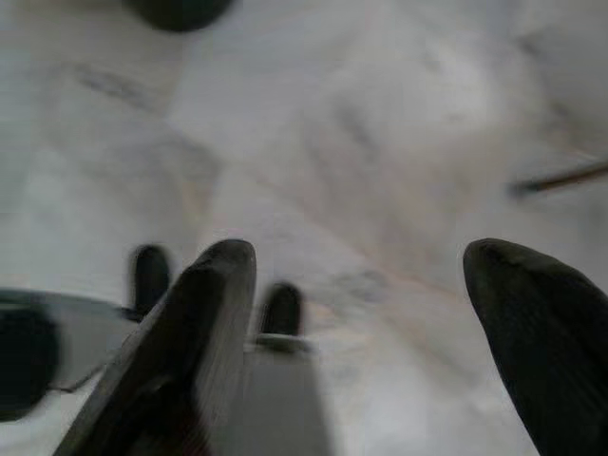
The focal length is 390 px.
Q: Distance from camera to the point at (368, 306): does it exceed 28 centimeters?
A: yes
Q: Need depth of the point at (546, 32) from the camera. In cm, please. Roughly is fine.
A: 85 centimeters or so.
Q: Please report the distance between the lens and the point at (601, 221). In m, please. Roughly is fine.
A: It's roughly 0.78 meters from the lens.
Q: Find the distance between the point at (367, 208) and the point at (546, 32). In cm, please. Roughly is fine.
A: About 63 centimeters, straight-line.
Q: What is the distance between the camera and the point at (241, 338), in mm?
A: Estimated at 85 millimeters.
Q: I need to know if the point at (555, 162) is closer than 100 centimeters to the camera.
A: yes
